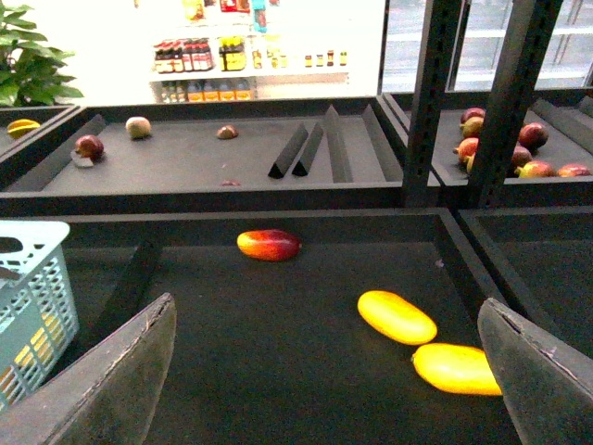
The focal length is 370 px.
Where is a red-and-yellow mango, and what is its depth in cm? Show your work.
Position in the image: (267, 245)
Edges: (237, 245), (300, 245)
Size in pixels = 300 - 237 = 63 px
True size ≈ 13.0 cm
Depth = focal length × true size / size in pixels = 370 × 13.0 / 63 = 76.3 cm
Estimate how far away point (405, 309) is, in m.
0.573
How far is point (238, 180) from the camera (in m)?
1.051
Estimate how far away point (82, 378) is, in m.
0.068
